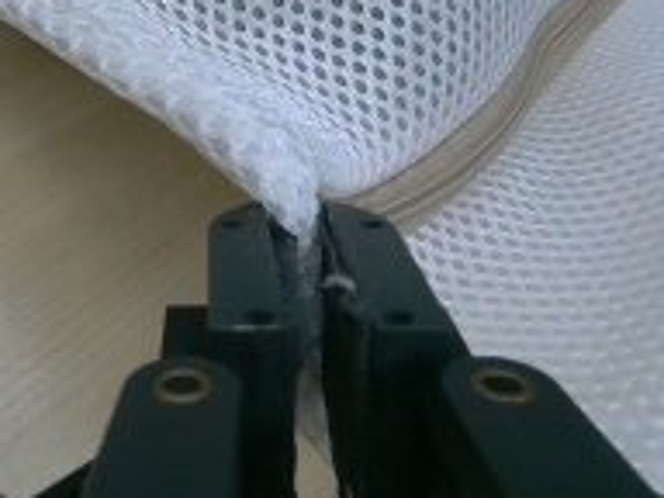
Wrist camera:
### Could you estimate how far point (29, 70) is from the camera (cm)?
18.3

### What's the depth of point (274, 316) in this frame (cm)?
7.8

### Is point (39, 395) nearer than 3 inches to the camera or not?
Nope

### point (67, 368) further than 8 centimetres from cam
Yep

